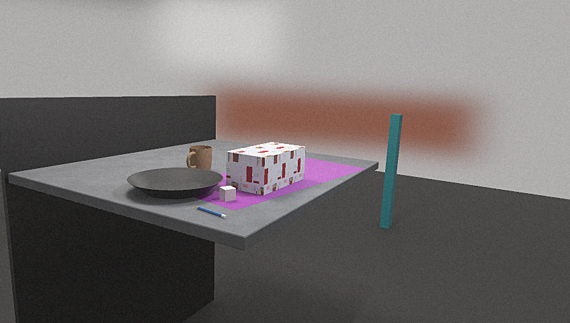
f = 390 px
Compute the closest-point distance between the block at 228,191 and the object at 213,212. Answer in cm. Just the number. 8.1
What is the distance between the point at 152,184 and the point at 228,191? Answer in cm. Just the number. 25.1
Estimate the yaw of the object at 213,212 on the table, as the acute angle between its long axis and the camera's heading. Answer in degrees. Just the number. 53
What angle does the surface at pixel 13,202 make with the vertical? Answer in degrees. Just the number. 0
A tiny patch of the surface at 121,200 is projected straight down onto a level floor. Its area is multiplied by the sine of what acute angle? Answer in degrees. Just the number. 88
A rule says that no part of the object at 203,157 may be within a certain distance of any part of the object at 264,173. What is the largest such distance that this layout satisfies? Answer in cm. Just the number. 15.6
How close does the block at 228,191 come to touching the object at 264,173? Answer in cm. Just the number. 6.4
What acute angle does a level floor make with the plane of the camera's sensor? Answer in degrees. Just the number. 79
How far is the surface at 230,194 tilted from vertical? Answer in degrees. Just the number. 0
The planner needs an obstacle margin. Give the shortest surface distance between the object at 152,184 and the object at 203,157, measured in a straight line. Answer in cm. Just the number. 4.2
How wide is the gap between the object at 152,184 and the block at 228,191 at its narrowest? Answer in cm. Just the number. 1.5
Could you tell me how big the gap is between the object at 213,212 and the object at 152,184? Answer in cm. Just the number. 5.2
